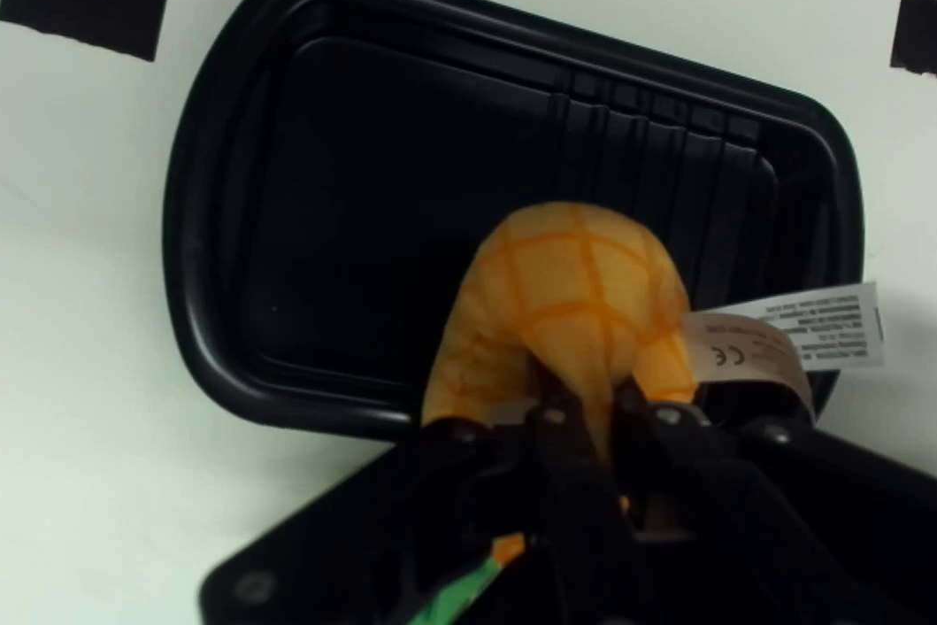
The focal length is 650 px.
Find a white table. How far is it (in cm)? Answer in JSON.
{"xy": [15, 298], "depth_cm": 21.7}
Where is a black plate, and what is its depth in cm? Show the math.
Pixel: (377, 210)
Edges: (164, 214), (864, 214)
Size in the image = 864 - 164 = 700 px
Real size ≈ 24.8 cm
Depth = focal length × real size / size in the image = 650 × 24.8 / 700 = 23.0 cm
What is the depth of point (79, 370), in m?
0.222
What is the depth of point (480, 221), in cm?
24.5
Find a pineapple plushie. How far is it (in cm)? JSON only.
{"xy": [567, 280], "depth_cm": 15.9}
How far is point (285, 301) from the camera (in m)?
0.236
